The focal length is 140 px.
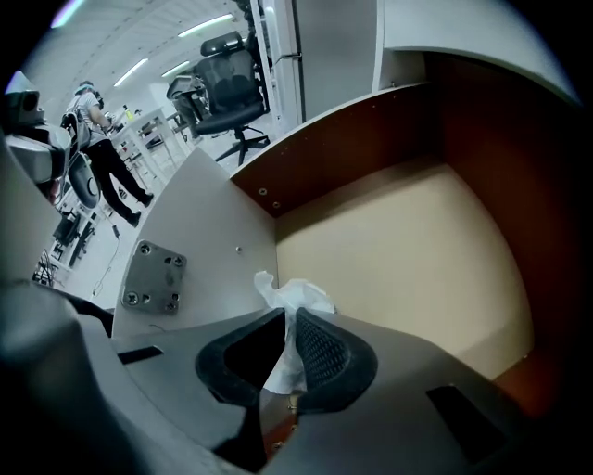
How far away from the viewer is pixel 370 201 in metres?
0.157

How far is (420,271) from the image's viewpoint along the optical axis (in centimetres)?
10.4

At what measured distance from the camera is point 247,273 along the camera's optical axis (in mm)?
134

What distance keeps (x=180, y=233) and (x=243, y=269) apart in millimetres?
65

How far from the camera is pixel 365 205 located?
158 mm

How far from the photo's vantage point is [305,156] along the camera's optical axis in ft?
0.479

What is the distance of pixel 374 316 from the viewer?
110mm

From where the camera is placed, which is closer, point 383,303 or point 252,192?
point 383,303

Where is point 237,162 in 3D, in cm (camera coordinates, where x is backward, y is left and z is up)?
(-119.8, 54.9, 73.2)

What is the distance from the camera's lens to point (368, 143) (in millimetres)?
135

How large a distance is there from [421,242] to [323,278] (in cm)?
10.9

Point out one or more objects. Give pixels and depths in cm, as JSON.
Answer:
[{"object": "drawer", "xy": [408, 251], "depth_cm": 11.6}]

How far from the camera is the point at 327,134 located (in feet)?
0.413

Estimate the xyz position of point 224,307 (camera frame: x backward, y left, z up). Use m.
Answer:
(-0.097, 0.055, -0.054)

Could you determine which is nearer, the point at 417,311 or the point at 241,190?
the point at 417,311

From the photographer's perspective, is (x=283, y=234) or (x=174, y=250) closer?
(x=174, y=250)

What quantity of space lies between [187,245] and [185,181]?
0.062 m

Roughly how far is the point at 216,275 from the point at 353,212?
0.522 ft
